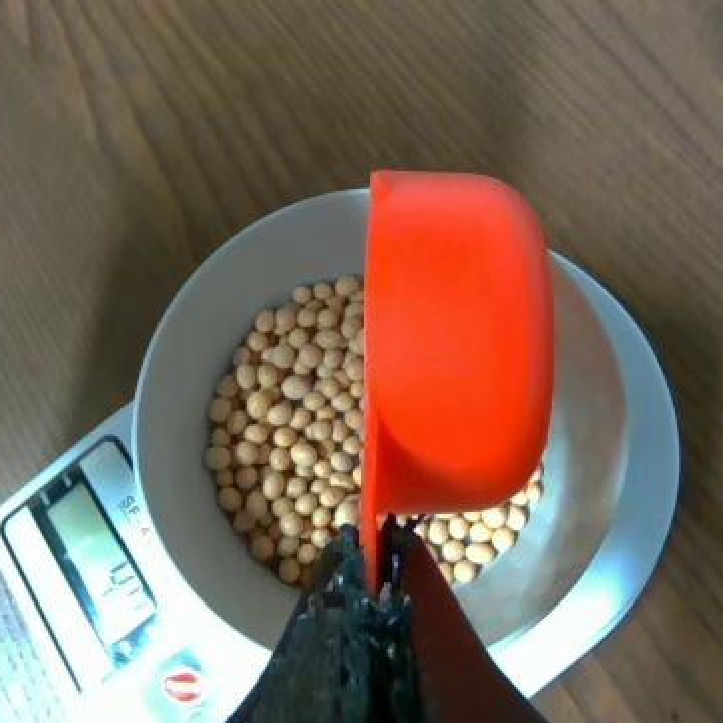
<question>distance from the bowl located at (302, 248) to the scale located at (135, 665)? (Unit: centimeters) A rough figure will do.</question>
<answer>14 centimeters</answer>
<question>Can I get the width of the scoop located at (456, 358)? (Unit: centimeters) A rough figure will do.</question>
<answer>3 centimeters</answer>
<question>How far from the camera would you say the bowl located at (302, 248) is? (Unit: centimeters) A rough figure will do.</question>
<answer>18 centimeters</answer>
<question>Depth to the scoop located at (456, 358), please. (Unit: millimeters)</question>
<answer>90 millimeters</answer>
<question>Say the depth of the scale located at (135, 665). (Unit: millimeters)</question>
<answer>209 millimeters</answer>
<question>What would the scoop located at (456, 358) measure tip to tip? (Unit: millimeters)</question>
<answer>53 millimeters</answer>
